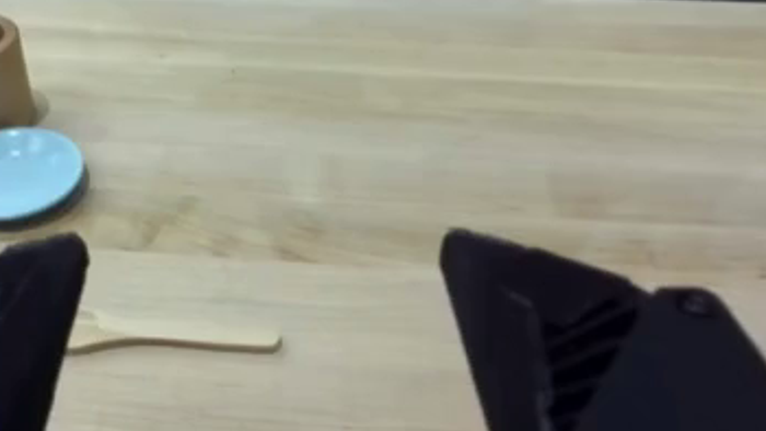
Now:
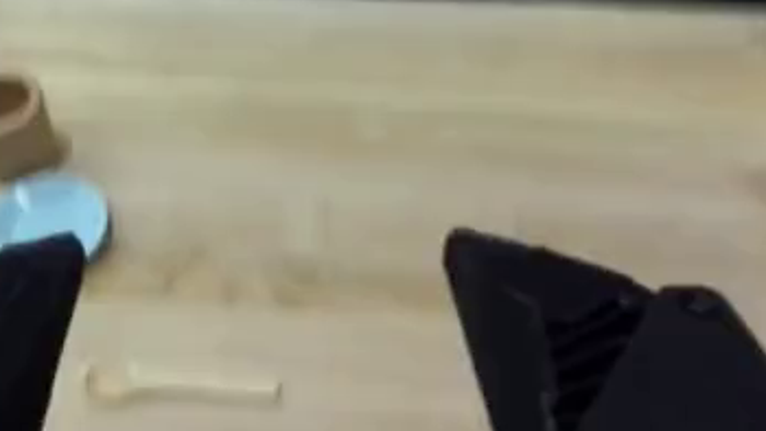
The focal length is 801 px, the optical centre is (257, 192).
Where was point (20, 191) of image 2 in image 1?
out of view
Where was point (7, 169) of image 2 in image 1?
out of view
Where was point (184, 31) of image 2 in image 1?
[179, 13]
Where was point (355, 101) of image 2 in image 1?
[362, 72]
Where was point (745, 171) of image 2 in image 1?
out of view
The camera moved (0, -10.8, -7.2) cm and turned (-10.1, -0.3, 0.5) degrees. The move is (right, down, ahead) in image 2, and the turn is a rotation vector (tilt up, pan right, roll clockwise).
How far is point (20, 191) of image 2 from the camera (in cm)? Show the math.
Match in image 1: out of view, so can't triangulate
Depth ≈ 52.4 cm
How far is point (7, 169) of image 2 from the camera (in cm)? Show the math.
Match in image 1: out of view, so can't triangulate
Depth ≈ 52.7 cm
